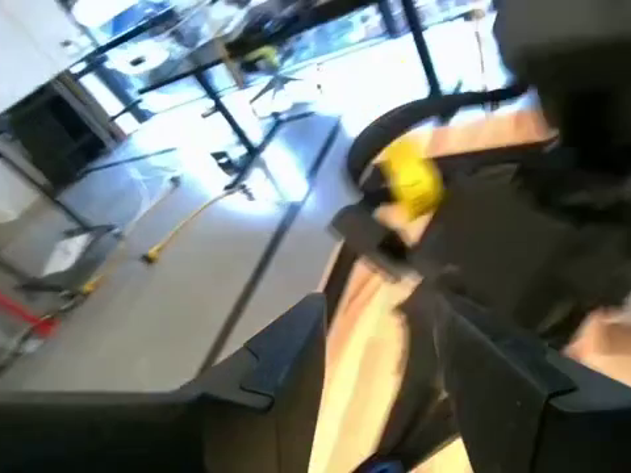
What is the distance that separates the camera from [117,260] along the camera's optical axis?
2960 millimetres

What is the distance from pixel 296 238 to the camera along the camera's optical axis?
214.7 centimetres

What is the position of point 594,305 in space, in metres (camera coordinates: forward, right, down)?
(0.156, 0.107, 0.027)

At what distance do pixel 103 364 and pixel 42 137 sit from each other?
2.563m

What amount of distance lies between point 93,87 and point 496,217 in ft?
14.678

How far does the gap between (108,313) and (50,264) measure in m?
0.969

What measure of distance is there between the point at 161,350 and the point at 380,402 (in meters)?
1.860

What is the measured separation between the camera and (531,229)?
15.9 cm

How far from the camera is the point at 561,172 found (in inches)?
6.44

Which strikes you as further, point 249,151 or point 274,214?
point 249,151

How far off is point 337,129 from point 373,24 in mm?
1212

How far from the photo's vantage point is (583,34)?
12.5cm

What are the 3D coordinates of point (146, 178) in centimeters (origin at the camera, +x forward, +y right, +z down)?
(373.0, -143.8, -49.9)

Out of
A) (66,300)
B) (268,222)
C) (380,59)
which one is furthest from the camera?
(380,59)

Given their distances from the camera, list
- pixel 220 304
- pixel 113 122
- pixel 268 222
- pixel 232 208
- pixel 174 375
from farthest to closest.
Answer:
pixel 113 122 > pixel 232 208 > pixel 268 222 > pixel 220 304 > pixel 174 375

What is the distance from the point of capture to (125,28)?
323.6cm

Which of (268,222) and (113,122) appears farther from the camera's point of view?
(113,122)

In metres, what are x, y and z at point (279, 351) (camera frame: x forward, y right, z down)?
(0.072, -0.006, 0.019)

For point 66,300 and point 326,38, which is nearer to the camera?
point 66,300

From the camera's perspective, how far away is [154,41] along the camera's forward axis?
8.002 ft

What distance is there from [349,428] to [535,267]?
1.057 ft

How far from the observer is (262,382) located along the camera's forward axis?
0.062 metres

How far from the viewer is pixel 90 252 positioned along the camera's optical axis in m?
3.010
